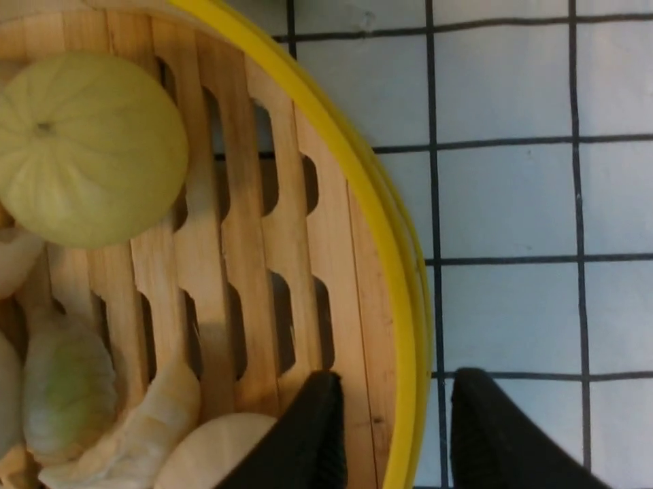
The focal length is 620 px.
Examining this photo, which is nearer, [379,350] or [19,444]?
[379,350]

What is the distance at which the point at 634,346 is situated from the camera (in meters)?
0.199

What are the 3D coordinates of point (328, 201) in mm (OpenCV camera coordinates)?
(1, -13, 187)

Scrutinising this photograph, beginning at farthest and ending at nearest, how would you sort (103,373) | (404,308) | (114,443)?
(103,373)
(114,443)
(404,308)

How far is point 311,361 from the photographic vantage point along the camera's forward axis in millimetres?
189

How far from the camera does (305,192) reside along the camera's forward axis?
0.626 feet

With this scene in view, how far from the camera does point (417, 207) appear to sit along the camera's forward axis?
0.207 metres

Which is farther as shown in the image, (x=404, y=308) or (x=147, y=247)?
(x=147, y=247)

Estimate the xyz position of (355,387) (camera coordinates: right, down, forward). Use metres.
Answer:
(0.009, 0.044, 0.186)

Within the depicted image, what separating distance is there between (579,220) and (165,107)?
0.439 feet

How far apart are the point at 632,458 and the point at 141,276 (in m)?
0.172

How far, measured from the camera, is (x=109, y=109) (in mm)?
162

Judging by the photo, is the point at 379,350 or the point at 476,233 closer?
the point at 379,350

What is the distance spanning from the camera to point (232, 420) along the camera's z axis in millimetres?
171

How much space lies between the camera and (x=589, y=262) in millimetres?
200

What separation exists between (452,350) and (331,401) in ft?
0.376

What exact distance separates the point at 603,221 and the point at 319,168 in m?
0.096

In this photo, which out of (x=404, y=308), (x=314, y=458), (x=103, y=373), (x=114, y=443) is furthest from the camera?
(x=103, y=373)

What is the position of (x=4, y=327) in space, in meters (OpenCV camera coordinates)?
(-0.099, 0.026, 0.199)

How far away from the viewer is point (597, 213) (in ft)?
0.654

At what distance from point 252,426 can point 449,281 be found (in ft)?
0.268

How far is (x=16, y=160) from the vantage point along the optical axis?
161 mm
